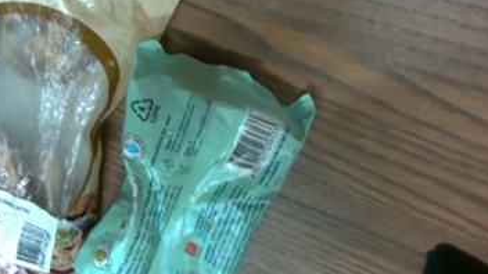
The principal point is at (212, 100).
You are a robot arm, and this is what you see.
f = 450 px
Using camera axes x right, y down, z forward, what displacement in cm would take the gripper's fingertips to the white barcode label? (-8.8, 3.5, 12.6)
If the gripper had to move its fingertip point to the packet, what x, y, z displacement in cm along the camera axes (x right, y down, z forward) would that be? (-0.7, 0.5, 9.9)
